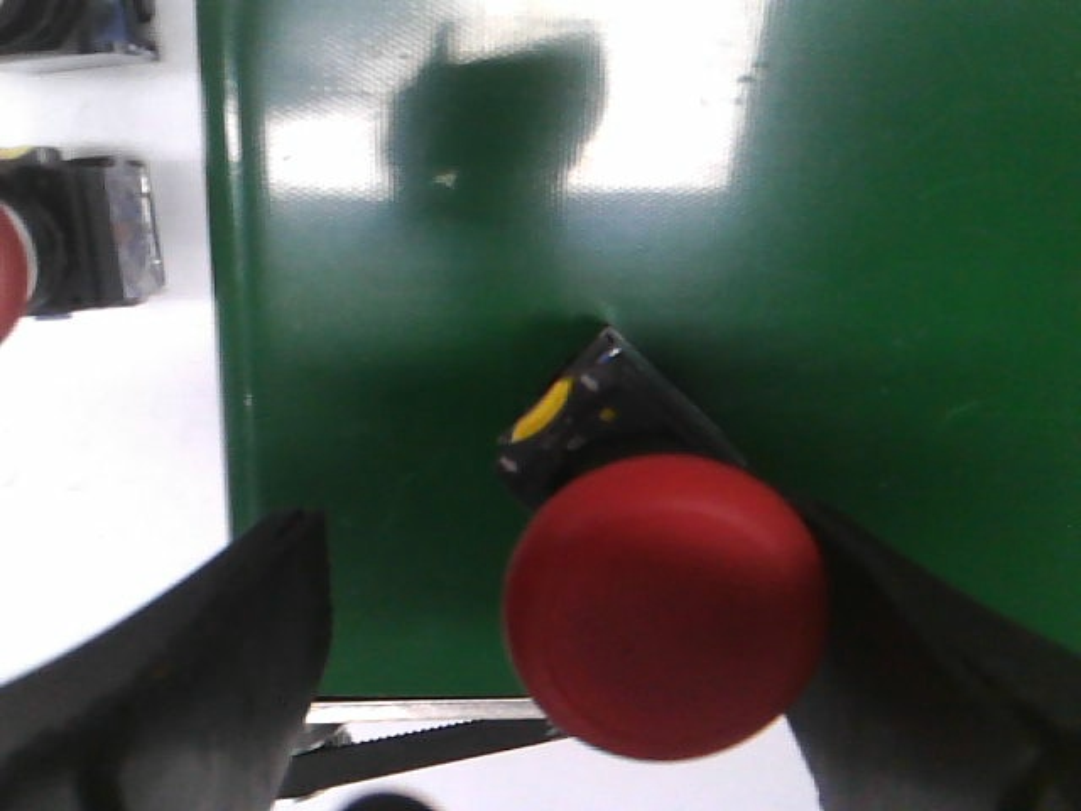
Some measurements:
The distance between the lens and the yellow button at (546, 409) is 14.1 cm.
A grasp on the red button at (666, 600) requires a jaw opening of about 3.8 cm.
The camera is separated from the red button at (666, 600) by 9.7 cm.
